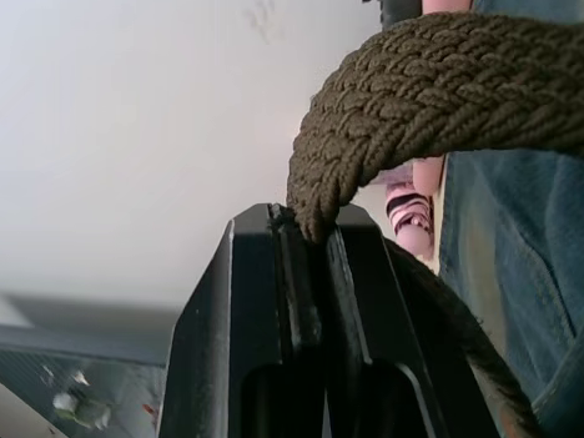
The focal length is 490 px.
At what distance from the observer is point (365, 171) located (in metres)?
0.073

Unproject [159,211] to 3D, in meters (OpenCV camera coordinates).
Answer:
(-0.255, -0.016, 0.935)

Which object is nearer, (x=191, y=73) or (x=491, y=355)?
(x=491, y=355)

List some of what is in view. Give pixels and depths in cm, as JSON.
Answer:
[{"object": "strap", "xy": [474, 81], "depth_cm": 6.8}]

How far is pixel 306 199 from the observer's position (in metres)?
0.079

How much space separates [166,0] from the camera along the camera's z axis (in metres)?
0.612

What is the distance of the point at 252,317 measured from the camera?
0.205 ft

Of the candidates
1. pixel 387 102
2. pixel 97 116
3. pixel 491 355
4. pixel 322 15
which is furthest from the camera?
pixel 97 116

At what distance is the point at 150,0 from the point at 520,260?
0.560 metres

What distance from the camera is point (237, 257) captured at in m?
0.069

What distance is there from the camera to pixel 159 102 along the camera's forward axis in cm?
74.8

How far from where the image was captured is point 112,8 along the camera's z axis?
2.077 feet

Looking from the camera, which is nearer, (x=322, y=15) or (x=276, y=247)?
(x=276, y=247)

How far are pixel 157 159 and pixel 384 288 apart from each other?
0.817 meters

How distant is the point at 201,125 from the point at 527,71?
735 millimetres

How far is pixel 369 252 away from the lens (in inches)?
2.81

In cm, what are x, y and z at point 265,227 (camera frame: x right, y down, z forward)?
(-0.4, 0.1, 7.6)
